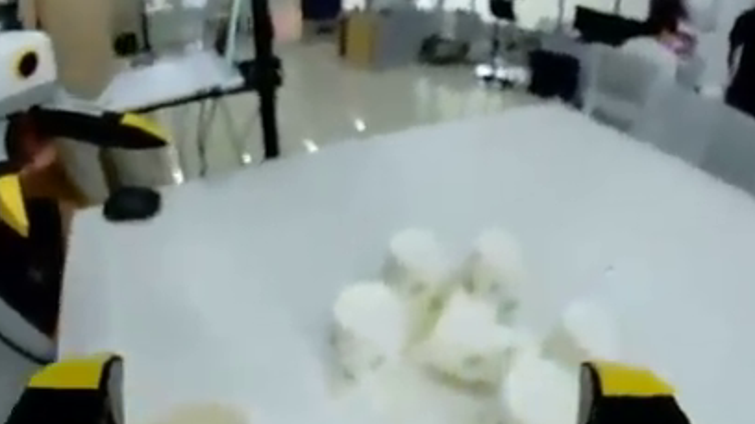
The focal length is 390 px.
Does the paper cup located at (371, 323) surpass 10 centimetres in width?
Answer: No.
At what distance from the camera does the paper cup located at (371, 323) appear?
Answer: 24.8 centimetres.
